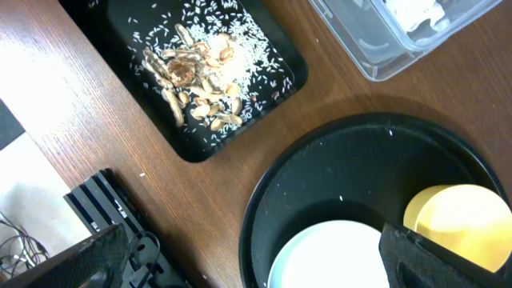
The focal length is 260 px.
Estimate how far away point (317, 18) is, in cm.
34.4
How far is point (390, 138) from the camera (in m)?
0.351
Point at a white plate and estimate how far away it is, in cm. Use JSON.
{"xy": [330, 257], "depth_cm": 35.8}
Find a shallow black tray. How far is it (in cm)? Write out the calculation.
Location: (374, 157)
Edge pixels: (243, 223), (469, 145)
Span in pixels = sqrt((469 - 243)^2 + (223 - 145)^2) = 239 px
Physical span: about 31.6 cm
Depth = focal length * physical span / span in pixels = 260 * 31.6 / 239 = 34.4 cm
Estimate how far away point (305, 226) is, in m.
0.358
